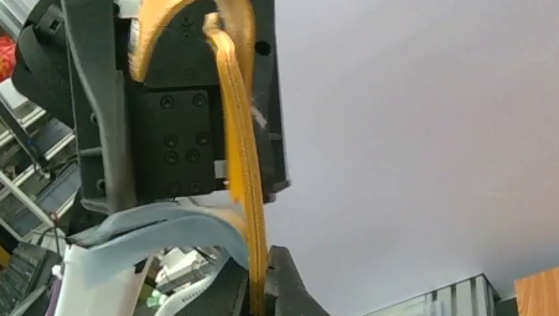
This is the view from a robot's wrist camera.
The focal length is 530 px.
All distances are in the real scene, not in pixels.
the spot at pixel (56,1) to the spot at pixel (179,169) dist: 13.9 cm
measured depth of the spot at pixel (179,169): 23.9 cm
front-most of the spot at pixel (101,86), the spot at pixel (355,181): the spot at pixel (101,86)
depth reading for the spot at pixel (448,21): 57.8 cm
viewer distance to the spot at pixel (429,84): 61.7 cm
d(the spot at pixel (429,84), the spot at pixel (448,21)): 7.4 cm
